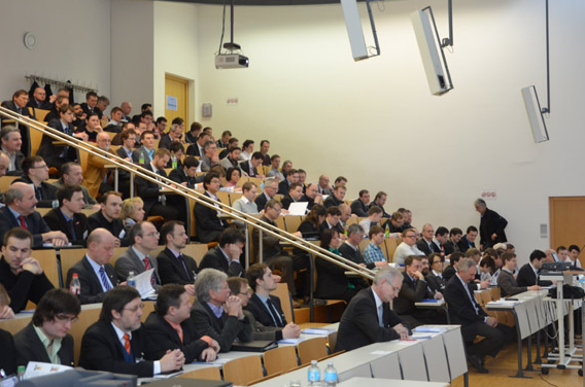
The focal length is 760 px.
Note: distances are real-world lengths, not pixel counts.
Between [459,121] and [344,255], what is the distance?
574 cm

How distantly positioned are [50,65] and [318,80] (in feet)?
16.4

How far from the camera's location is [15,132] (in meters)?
7.37

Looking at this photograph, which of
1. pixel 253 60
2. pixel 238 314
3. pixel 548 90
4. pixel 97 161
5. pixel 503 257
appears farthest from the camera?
pixel 253 60

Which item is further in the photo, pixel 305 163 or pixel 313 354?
pixel 305 163

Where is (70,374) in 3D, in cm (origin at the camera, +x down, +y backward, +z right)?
(53, -229, -66)

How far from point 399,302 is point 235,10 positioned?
9.04 m

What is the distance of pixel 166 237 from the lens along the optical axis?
628cm

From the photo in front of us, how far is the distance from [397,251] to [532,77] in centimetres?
519

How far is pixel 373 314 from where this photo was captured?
18.1 feet

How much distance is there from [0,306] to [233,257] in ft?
11.4

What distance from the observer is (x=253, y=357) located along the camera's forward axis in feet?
14.9

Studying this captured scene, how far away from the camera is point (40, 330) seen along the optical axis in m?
3.86

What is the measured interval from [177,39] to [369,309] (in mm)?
10688

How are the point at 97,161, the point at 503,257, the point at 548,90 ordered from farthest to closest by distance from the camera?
the point at 548,90
the point at 503,257
the point at 97,161

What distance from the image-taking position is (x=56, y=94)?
42.3 feet

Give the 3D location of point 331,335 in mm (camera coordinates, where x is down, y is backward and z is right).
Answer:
(1123, -6047, 308)

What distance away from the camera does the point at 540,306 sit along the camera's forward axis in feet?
29.4

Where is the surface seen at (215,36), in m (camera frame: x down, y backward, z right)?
(-3.22, -15.58, -1.57)

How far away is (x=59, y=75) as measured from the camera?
514 inches

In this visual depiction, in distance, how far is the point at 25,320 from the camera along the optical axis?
420 centimetres

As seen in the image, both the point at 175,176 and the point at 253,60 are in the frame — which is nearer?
the point at 175,176
